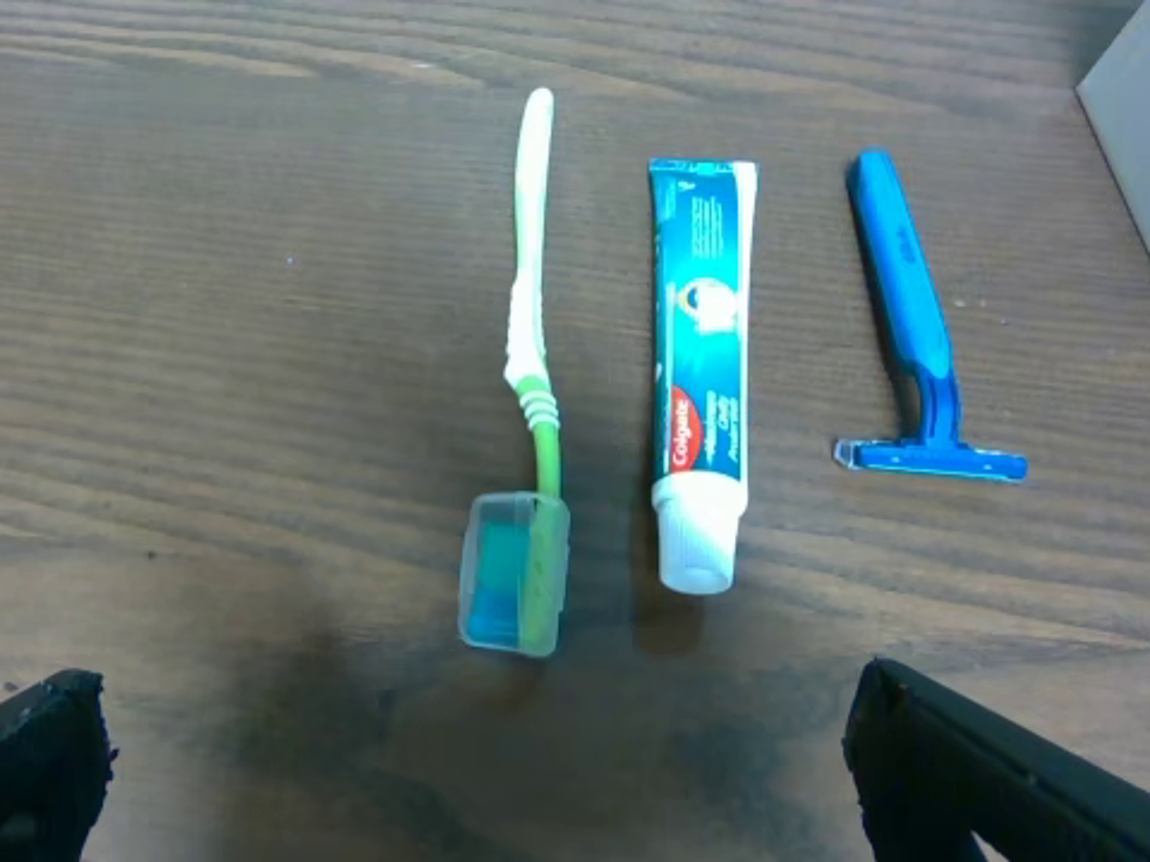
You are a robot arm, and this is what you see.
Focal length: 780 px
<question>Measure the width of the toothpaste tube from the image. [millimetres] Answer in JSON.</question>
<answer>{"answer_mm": 22}</answer>
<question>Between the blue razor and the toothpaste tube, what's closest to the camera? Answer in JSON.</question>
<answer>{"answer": "blue razor"}</answer>
